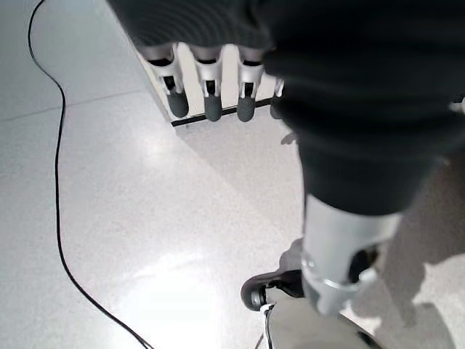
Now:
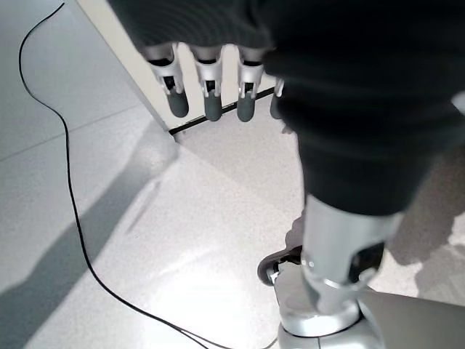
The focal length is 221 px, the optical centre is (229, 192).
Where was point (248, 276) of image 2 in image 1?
[230, 295]
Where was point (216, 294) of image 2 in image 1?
[192, 308]
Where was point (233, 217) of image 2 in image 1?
[224, 227]
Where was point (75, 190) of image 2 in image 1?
[61, 169]
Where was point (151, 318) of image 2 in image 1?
[116, 324]
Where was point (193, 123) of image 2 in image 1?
[197, 119]
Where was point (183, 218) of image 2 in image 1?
[170, 218]
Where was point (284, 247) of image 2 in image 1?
[275, 269]
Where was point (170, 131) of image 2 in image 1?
[172, 123]
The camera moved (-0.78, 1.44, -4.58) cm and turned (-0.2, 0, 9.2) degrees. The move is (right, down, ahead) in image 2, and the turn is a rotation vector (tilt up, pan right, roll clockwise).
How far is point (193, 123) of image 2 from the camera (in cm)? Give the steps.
Match in image 1: (197, 119)
Lens distortion: small
Without the rotation = (197, 119) rotated by (0.2, 0, -9.2) degrees = (186, 124)
Disparity in x = 186 - 193 = -7 px, too small to triangulate
Depth by eye ~ 61.5 cm
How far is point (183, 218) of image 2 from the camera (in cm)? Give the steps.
Match in image 1: (170, 218)
Lens distortion: small
Without the rotation = (170, 218) rotated by (0.2, 0, -9.2) degrees = (175, 226)
Disparity in x = 175 - 183 = -8 px, too small to triangulate
Depth by eye ~ 55.3 cm
